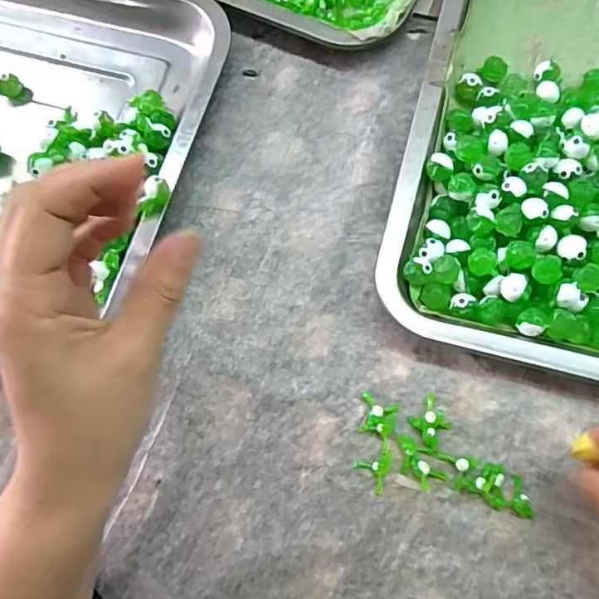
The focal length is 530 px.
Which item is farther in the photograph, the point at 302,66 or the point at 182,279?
the point at 302,66

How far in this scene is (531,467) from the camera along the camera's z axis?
27.2 centimetres

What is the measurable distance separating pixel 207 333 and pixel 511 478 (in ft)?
0.60

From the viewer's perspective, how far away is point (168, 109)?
1.122ft

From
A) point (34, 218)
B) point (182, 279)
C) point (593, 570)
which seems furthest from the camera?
point (593, 570)

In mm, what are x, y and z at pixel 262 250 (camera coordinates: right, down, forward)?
(-22, -30, 320)

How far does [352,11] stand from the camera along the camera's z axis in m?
0.36

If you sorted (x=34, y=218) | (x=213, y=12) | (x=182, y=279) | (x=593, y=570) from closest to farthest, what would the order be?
(x=34, y=218)
(x=182, y=279)
(x=593, y=570)
(x=213, y=12)

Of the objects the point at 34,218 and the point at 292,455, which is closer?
the point at 34,218

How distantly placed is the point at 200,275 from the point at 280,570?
0.17m

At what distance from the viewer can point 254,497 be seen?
0.929 feet

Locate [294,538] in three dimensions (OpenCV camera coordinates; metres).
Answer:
(-0.002, 0.122, 0.274)

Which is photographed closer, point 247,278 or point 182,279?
point 182,279

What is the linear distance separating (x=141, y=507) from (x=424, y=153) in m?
0.25

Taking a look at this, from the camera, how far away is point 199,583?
0.894 feet

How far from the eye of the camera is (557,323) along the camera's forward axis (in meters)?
0.27

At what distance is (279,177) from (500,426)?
19.5 cm

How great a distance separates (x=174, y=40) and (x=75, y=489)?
29.2 centimetres

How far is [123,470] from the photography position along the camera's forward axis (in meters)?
0.22

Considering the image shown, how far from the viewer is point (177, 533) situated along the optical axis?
0.919 feet

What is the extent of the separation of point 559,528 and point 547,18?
0.32 meters

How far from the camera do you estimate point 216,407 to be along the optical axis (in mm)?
297

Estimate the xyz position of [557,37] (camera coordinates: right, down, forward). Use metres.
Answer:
(0.174, -0.176, 0.344)
